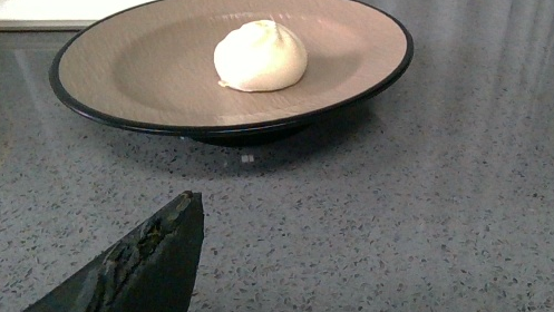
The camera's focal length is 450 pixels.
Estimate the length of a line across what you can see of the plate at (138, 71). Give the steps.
Real size ≈ 20.2 cm
Opposite edges: (51, 66), (407, 66)
Apparent size = 407 − 51 = 356 px
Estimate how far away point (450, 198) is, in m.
0.231
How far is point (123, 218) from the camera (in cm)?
21.5
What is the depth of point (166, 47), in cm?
32.2
